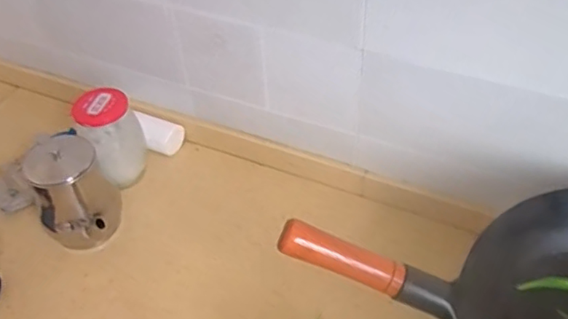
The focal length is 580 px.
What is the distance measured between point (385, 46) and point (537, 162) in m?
0.255

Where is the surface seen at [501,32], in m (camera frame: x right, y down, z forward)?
(0.257, -0.150, 0.681)

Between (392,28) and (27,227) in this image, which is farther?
(27,227)

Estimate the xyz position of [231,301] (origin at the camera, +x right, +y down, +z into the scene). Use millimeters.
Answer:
(-76, 206, 838)

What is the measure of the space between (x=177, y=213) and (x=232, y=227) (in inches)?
3.99

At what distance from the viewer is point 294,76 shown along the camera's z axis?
34.26 inches

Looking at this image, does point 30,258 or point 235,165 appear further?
point 235,165

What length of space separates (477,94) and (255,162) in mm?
426

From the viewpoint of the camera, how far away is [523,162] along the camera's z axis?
2.549 ft

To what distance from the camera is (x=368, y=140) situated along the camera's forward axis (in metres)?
0.880

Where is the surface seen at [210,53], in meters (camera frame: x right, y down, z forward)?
(-0.118, -0.170, 0.926)

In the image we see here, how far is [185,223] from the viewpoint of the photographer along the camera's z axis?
3.133ft

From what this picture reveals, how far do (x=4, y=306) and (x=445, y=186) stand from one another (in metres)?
0.685

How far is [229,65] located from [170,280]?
34.8 cm

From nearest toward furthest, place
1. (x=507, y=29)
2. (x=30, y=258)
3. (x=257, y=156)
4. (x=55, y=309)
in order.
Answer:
(x=507, y=29), (x=55, y=309), (x=30, y=258), (x=257, y=156)

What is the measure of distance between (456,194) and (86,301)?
1.866 ft

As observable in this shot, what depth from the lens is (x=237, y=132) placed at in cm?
103.1

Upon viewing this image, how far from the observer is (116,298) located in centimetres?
83.9

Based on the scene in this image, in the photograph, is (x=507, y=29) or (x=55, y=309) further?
(x=55, y=309)

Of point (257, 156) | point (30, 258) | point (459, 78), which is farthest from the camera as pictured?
point (257, 156)

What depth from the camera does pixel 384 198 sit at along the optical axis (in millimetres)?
933

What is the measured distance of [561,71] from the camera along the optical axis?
2.192 ft

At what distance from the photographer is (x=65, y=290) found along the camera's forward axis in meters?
0.854
